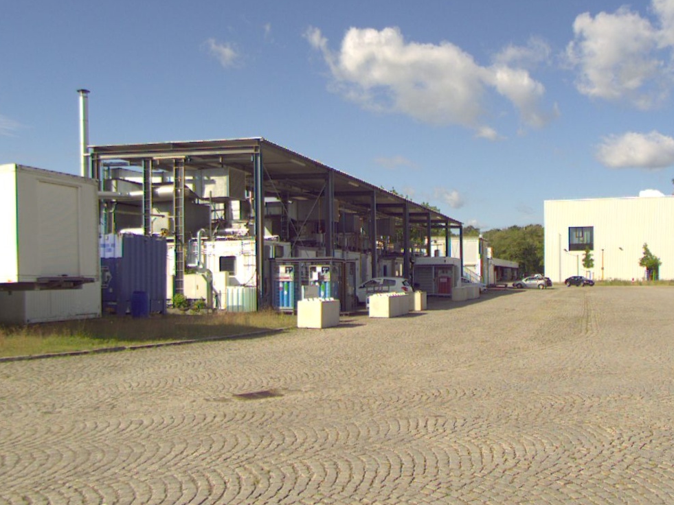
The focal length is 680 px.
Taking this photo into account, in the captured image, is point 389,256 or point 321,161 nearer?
point 321,161

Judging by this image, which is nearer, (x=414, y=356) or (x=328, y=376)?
(x=328, y=376)

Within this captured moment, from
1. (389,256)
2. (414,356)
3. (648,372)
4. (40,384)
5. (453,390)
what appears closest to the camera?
(453,390)

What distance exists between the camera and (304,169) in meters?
35.3

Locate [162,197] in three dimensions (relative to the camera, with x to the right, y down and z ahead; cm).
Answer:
(-770, -232, 3022)

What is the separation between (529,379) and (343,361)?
3.90m

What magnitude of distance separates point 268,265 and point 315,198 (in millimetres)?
12363

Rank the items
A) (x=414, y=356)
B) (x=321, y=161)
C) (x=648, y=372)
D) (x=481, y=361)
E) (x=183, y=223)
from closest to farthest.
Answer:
1. (x=648, y=372)
2. (x=481, y=361)
3. (x=414, y=356)
4. (x=183, y=223)
5. (x=321, y=161)

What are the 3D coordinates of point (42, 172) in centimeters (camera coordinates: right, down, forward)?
(-657, -171, 1541)

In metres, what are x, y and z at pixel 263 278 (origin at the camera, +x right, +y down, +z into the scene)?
(-3.06, 1.08, 28.43)

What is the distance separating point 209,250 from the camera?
28769 mm

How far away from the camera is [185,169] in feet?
96.7

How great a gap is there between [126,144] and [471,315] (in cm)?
1641

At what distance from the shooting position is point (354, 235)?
47.0m

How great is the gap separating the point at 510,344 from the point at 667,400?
23.2 feet

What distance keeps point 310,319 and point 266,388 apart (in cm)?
1106

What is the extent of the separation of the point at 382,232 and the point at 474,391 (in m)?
53.3

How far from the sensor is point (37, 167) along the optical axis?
1531cm

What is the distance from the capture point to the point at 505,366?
1056 centimetres

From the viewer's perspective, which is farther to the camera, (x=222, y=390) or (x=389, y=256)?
(x=389, y=256)

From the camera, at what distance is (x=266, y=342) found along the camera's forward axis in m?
14.8

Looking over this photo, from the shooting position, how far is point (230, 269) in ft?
93.1

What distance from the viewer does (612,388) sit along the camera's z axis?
27.0ft
